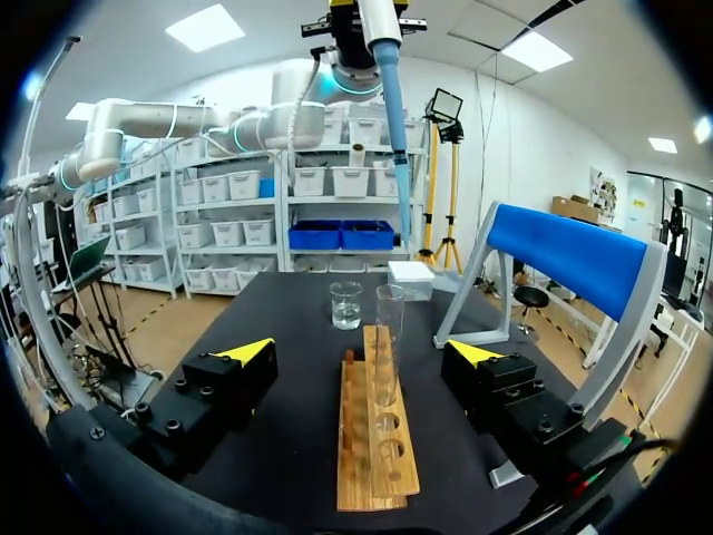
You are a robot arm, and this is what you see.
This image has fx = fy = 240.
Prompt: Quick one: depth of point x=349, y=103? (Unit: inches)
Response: It's roughly 78.6 in from the lens.

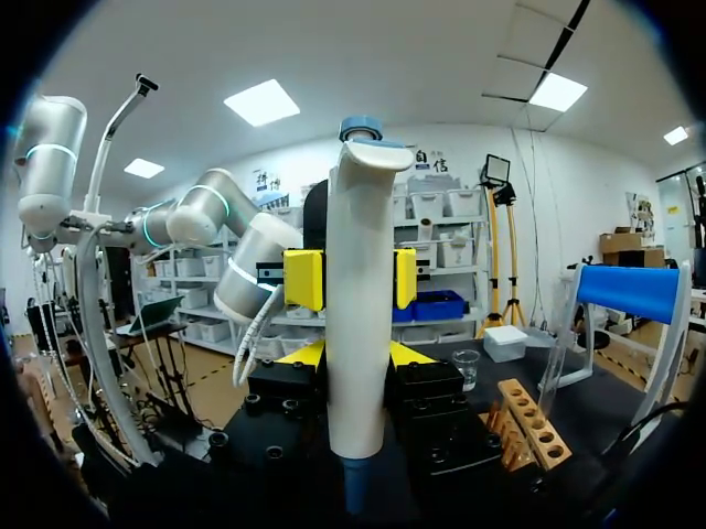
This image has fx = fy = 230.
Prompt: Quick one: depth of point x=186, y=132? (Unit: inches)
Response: It's roughly 74.5 in from the lens.

